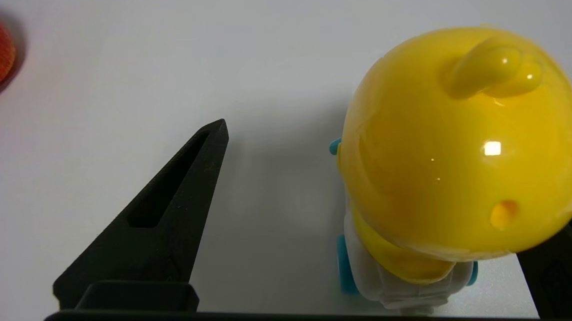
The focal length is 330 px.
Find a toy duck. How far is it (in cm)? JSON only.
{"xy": [465, 151], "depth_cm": 6.3}
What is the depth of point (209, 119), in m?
0.190
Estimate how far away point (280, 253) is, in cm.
15.8
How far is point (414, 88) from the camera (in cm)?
6.8
